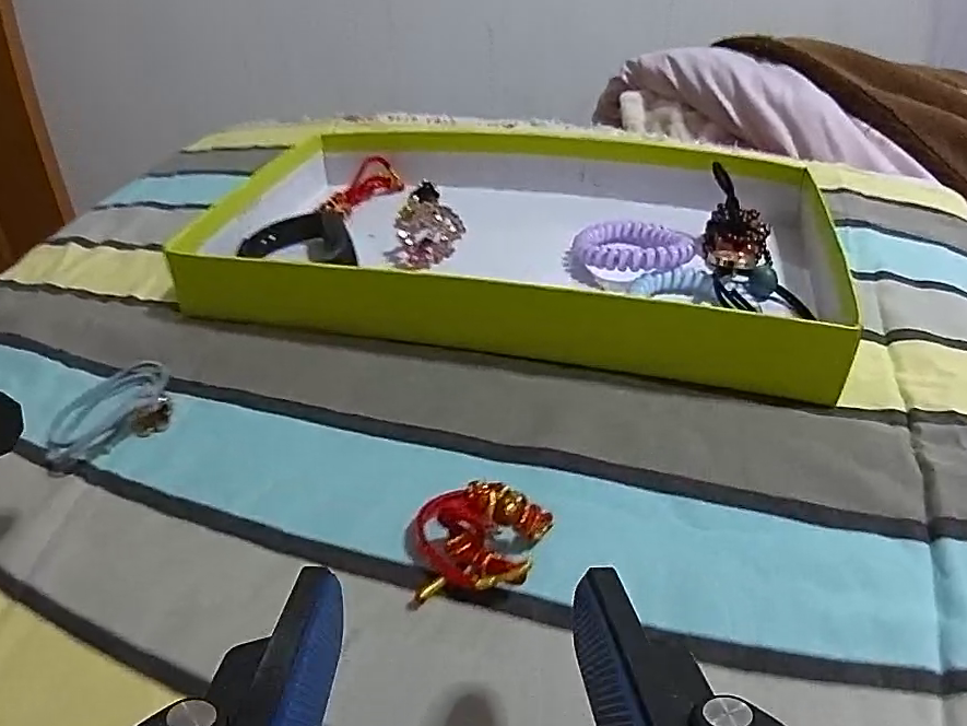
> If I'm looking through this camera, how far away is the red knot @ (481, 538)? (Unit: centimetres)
17.6 cm
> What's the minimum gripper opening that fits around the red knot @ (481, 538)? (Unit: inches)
1.5 in
